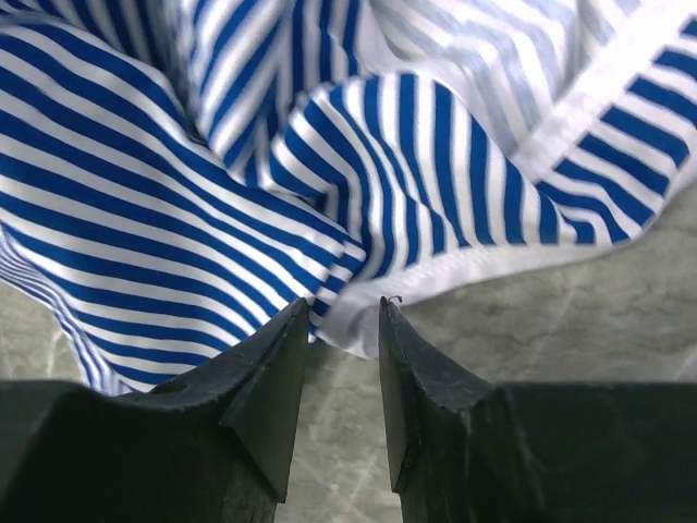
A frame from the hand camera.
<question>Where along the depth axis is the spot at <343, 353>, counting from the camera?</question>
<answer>approx. 18.6 cm</answer>
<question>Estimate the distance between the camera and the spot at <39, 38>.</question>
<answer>approx. 11.9 cm</answer>
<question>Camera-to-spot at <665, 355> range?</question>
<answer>approx. 13.8 cm</answer>
